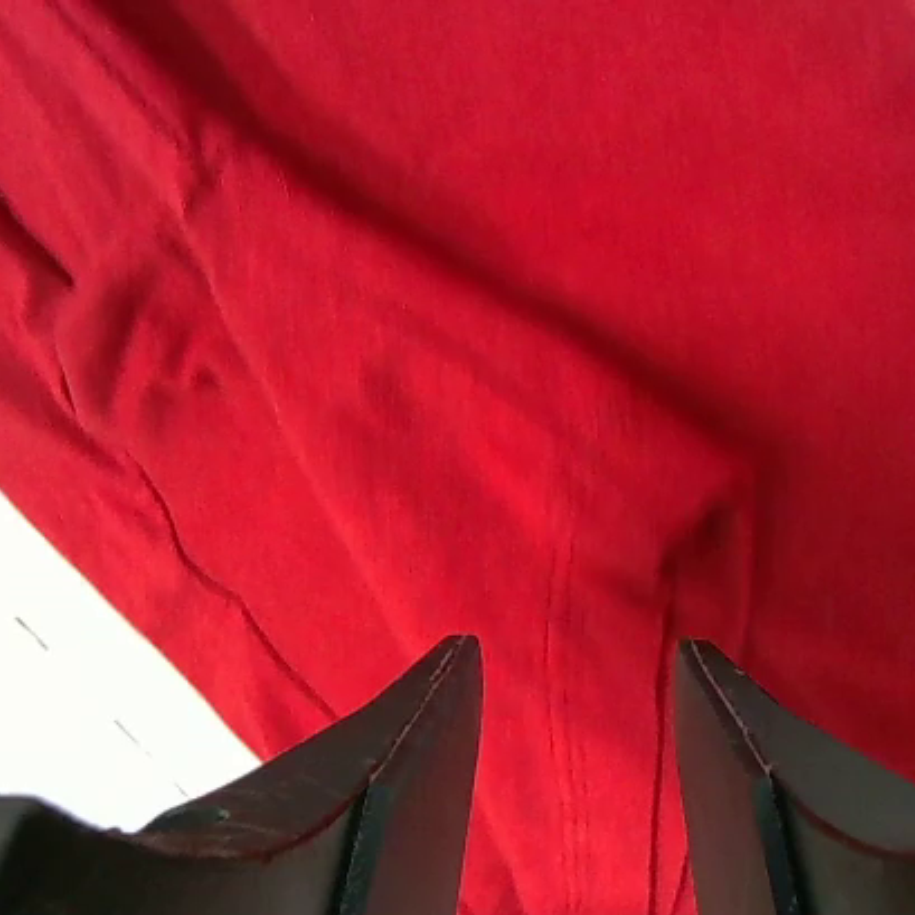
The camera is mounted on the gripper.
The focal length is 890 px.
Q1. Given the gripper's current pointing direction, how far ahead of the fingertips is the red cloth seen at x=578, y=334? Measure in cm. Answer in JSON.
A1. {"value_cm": 4.6}

